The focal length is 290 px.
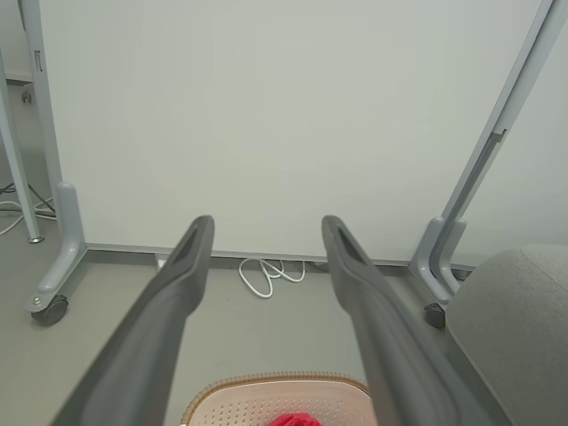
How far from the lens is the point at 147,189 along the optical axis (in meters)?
0.651

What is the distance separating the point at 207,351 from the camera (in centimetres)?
60.4

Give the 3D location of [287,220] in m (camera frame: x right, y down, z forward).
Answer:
(0.010, 0.020, 0.750)

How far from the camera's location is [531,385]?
0.438 meters

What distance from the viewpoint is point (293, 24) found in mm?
524

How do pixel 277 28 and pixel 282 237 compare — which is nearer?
pixel 277 28

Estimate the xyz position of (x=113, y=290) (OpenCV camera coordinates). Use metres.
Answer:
(-0.412, 0.187, 0.689)

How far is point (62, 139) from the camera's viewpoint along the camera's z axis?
570mm

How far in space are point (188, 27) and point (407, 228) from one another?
2.357 feet

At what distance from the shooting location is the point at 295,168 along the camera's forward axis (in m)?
0.676

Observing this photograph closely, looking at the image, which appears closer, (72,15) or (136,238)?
(72,15)

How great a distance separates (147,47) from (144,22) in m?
0.041

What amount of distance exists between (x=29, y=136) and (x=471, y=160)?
1.876 metres

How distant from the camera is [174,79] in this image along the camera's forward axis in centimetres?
54.3

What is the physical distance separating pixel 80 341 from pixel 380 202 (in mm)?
747

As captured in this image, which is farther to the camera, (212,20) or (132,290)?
(132,290)

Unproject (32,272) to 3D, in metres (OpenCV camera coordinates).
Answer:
(-0.619, 0.148, 0.684)

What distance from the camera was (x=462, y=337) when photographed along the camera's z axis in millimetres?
582

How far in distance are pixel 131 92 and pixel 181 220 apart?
11.98 inches

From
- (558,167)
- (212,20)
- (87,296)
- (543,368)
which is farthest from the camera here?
(558,167)

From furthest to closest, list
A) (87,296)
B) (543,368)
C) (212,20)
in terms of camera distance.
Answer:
(87,296) > (212,20) > (543,368)

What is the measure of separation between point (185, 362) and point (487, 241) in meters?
0.908

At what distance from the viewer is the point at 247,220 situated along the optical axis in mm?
731
